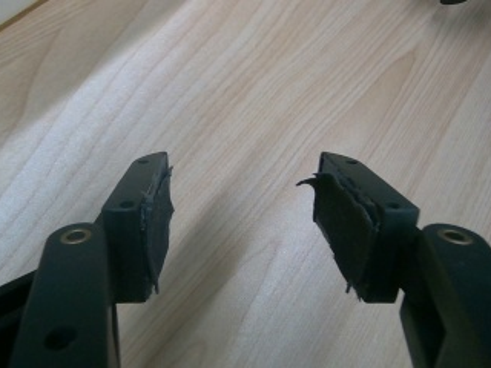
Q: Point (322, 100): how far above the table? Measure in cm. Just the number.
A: 0.0
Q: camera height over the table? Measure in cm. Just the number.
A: 13.4
